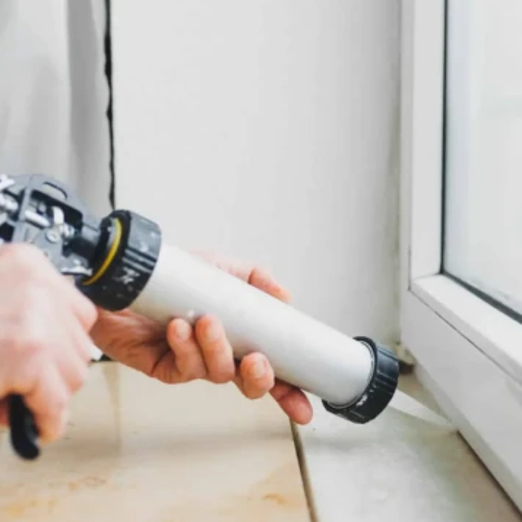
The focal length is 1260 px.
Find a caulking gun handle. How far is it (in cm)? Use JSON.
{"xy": [22, 429], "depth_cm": 83.6}
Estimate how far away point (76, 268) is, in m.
1.060
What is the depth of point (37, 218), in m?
1.007
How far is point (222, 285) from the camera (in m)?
1.168
